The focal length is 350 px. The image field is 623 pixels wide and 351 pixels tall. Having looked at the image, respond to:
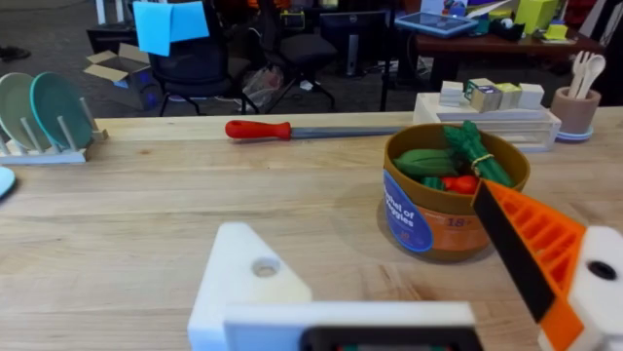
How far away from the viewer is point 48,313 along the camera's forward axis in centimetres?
33.4

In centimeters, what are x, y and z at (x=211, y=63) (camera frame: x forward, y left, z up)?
(183.9, 50.4, 59.7)

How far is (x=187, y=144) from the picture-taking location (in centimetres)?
58.1

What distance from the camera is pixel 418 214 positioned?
340 mm

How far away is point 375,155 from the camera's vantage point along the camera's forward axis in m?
0.543

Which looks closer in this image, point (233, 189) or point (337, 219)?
point (337, 219)

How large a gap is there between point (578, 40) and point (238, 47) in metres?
2.239

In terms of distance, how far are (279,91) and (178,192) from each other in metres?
2.530

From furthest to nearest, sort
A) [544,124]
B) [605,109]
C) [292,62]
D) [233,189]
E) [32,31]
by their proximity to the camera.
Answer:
[32,31]
[292,62]
[605,109]
[544,124]
[233,189]

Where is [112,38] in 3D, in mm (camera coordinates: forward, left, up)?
(2999, 1663, 1188)

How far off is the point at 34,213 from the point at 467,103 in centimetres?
63.2

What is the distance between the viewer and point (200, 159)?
54.4 cm

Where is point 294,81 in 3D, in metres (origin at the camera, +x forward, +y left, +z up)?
(2.908, 0.118, 0.800)

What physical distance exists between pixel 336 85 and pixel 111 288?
116.70 inches

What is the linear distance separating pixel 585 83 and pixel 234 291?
663mm

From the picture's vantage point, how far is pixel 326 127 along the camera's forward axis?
2.036ft

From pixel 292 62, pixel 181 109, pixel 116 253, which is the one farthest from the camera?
pixel 181 109

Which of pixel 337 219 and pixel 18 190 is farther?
pixel 18 190

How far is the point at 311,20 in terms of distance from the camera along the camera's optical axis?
2.978 meters

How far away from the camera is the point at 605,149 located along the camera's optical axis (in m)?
0.546

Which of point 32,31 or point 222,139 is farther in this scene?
point 32,31

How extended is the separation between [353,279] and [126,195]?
0.323m

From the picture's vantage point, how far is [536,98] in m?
0.535
